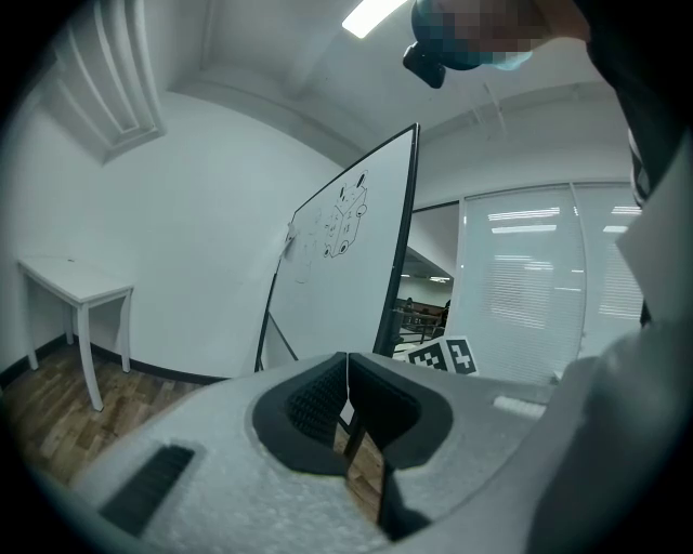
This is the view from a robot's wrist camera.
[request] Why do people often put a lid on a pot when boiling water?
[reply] A lid traps heat, so the water boils faster and uses less energy.
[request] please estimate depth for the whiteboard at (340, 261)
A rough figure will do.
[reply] Around 537 millimetres.
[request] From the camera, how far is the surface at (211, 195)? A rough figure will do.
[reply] Around 1035 millimetres.
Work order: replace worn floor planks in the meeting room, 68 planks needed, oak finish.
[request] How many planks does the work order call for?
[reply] 68 planks
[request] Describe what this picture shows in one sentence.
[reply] A fisheye view over a gripper with dark fingers shows a white-walled room with a whiteboard with drawings on it, a small white table, glass panels with blinds, and part of a person at the top right.
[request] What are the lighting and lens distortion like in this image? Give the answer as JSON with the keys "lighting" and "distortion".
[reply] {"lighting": "indoor ceiling lights", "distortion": "strong fisheye with dark corners"}
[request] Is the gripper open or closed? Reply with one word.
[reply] Closed
